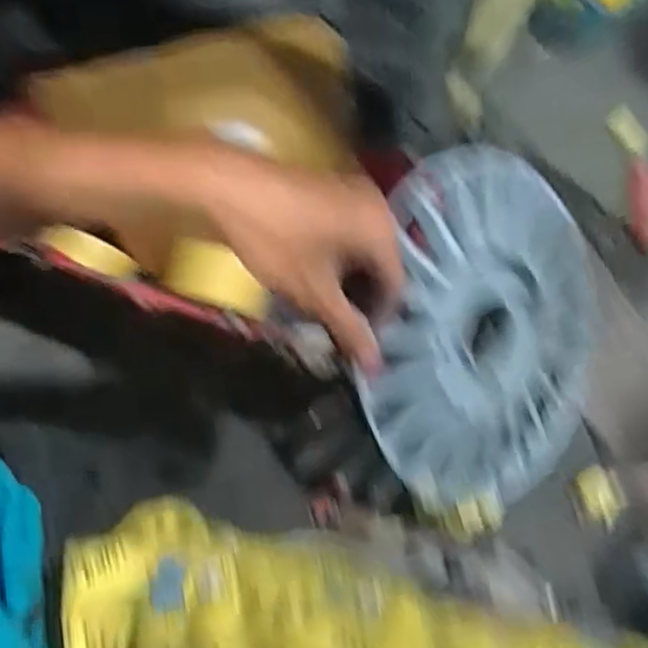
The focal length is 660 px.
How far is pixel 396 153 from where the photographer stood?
607mm

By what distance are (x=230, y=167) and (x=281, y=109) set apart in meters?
0.316

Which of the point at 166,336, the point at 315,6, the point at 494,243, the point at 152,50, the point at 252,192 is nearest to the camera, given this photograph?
the point at 252,192

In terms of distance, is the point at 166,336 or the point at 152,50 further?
the point at 166,336

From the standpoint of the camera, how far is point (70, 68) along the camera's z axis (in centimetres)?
56.7

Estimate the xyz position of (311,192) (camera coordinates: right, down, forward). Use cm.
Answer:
(-0.6, -6.4, 32.1)

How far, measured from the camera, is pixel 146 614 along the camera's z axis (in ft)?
0.936

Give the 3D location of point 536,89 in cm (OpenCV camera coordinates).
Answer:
(25.3, -27.9, 78.3)

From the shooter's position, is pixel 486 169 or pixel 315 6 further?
pixel 486 169

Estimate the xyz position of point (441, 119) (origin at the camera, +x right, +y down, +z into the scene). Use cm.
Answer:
(9.9, -17.1, 55.2)

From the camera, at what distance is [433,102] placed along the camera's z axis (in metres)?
0.541

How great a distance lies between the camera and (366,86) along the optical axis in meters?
0.559

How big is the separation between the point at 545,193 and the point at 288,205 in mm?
396

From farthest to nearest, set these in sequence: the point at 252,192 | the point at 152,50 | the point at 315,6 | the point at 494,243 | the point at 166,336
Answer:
1. the point at 166,336
2. the point at 494,243
3. the point at 152,50
4. the point at 315,6
5. the point at 252,192

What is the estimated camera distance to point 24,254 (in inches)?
24.76

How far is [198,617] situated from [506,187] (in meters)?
0.465

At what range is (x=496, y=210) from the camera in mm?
607

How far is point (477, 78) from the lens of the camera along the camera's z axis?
47.4cm

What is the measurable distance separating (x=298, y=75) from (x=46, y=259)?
28.9 centimetres

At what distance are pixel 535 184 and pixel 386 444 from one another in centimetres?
28.4

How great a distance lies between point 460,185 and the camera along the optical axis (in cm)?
56.0

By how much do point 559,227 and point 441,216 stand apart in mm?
152

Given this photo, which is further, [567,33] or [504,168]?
[567,33]
